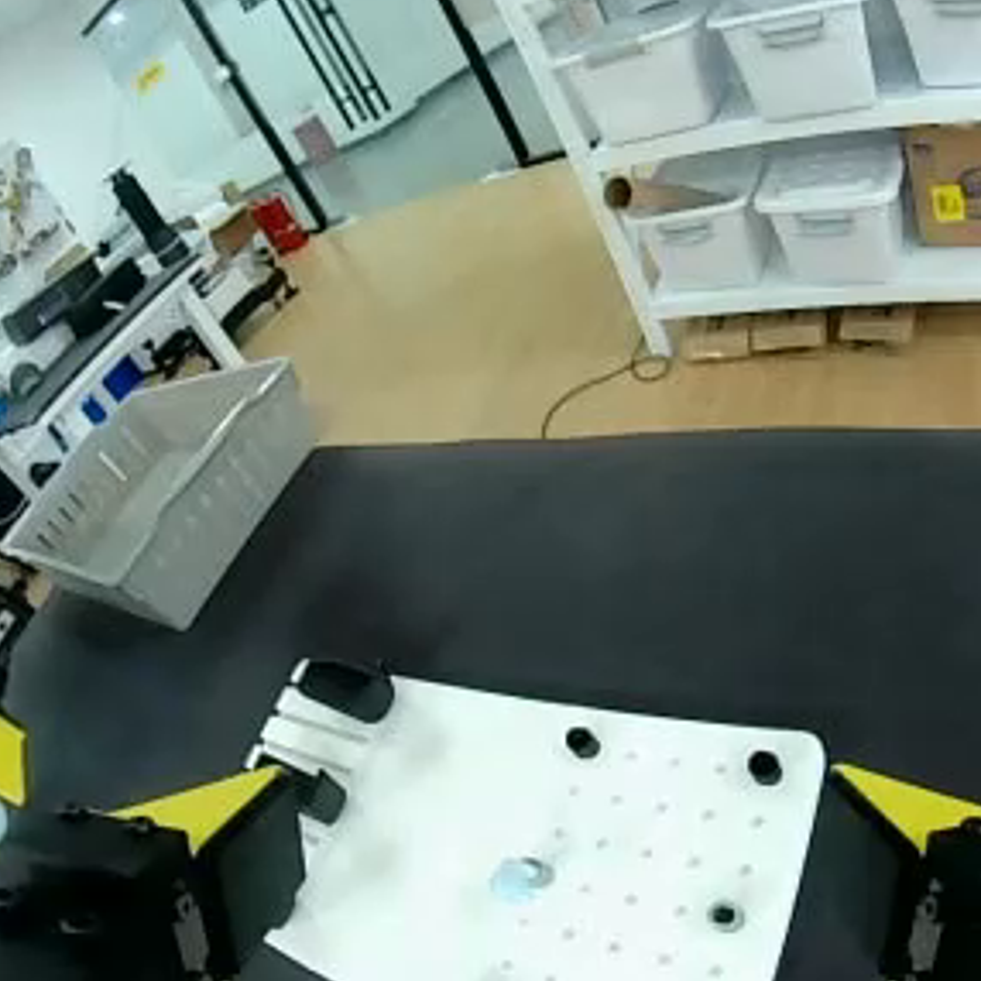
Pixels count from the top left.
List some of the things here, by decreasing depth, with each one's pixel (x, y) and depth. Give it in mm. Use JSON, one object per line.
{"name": "cardboard box", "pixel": [722, 337], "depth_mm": 1773}
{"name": "cardboard box", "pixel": [783, 331], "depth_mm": 1678}
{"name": "white storage bin", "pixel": [725, 245], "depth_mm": 1562}
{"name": "cardboard box", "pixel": [886, 324], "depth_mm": 1547}
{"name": "white storage bin", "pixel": [835, 210], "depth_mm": 1354}
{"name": "white storage bin", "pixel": [653, 73], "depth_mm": 1232}
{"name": "white plastic basket", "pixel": [152, 509], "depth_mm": 675}

